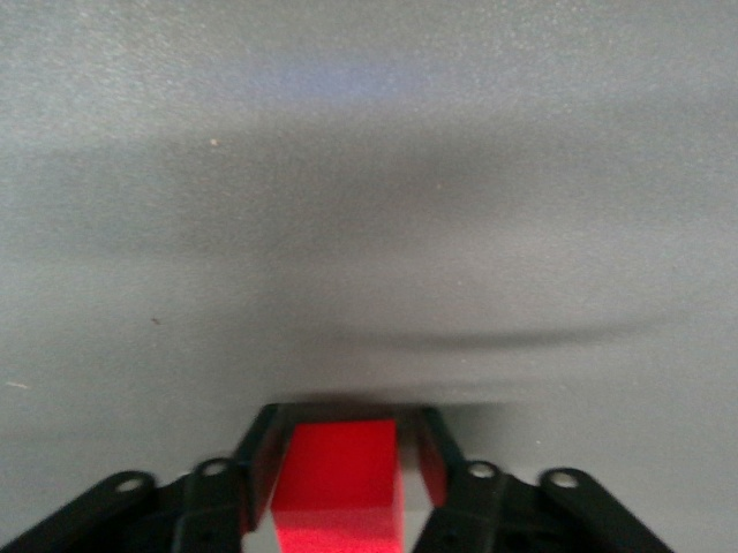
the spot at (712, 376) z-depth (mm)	141
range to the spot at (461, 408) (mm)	149
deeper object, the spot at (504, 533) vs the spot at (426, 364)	spot at (426, 364)
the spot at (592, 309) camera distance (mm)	135
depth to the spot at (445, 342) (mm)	140
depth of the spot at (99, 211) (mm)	128
